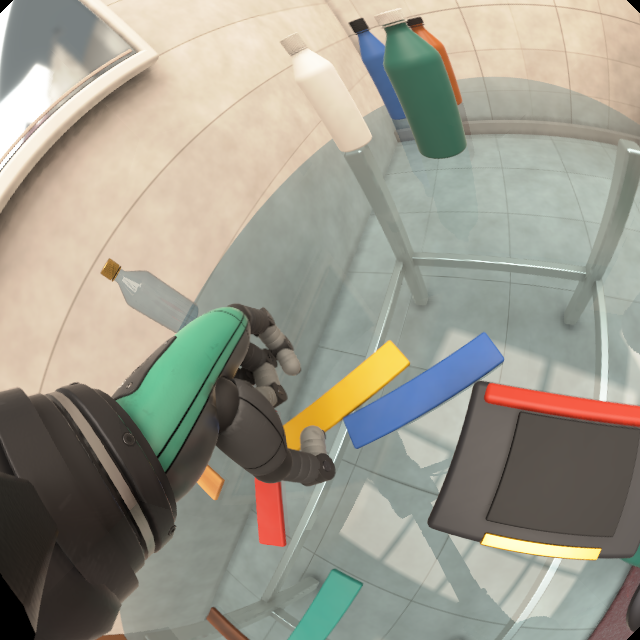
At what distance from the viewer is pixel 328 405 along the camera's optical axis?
21.2 centimetres

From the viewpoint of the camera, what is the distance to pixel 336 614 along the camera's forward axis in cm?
11.4

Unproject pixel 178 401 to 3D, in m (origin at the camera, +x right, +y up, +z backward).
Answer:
(-0.044, -0.025, -0.072)

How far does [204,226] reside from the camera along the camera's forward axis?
67.1cm

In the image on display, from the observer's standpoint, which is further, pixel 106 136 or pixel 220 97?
pixel 220 97

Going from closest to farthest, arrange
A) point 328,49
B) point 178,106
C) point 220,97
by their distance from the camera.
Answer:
point 178,106, point 220,97, point 328,49

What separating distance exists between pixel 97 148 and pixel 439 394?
786mm

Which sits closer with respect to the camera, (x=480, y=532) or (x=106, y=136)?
(x=480, y=532)

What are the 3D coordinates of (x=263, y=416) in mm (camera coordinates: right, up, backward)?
(-22, -37, -97)

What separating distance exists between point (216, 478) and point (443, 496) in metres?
0.228

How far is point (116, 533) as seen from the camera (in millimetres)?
32

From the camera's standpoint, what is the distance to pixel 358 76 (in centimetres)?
116.0

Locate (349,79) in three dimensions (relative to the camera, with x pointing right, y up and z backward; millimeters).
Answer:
(170, 1388, -1094)

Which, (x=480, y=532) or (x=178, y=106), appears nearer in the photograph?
(x=480, y=532)

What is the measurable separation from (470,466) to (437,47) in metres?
0.561

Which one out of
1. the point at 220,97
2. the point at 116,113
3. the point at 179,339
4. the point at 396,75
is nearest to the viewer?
the point at 179,339

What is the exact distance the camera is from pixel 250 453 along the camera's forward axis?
0.095 metres

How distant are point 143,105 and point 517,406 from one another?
2.892ft

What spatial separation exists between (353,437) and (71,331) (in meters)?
0.631

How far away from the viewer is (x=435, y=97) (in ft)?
0.699

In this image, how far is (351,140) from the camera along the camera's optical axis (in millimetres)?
390

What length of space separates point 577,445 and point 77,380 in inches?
30.64

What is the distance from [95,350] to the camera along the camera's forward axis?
1.541ft
